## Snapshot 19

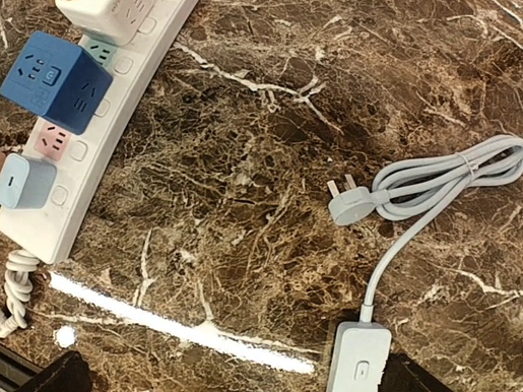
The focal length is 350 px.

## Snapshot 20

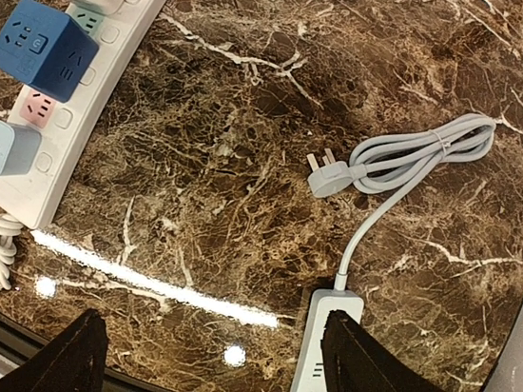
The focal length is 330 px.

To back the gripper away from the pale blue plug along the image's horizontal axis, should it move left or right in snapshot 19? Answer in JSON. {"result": "right"}
